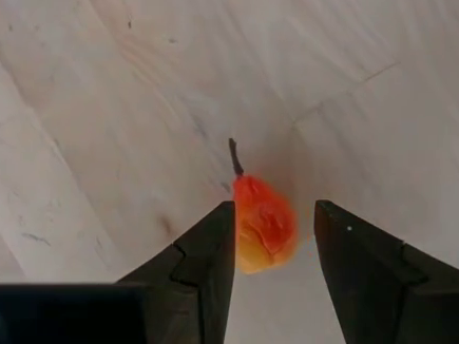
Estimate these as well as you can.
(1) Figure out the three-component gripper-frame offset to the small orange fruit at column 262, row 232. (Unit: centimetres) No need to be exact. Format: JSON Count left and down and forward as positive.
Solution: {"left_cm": 0, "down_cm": 1, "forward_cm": 0}
